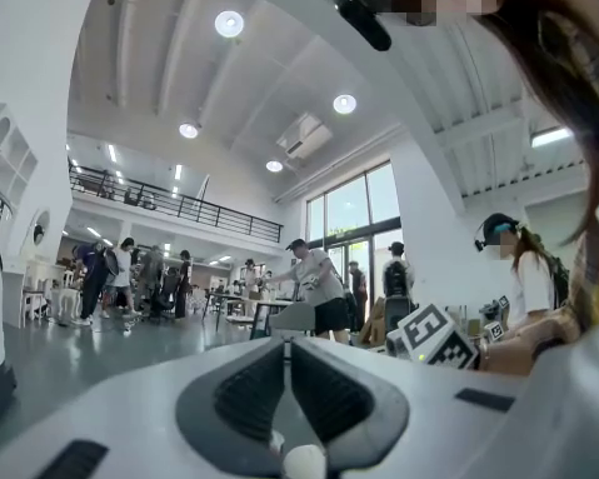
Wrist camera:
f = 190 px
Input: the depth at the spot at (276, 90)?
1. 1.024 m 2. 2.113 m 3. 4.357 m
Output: 3
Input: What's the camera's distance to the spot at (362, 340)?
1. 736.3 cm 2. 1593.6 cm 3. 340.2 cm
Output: 3
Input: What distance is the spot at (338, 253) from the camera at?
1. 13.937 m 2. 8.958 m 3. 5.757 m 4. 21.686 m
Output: 3
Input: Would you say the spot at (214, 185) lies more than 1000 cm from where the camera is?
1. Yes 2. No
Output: 2
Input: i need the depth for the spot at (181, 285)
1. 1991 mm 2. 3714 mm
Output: 2
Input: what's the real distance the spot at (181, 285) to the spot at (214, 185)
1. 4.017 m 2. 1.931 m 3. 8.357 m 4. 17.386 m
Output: 1
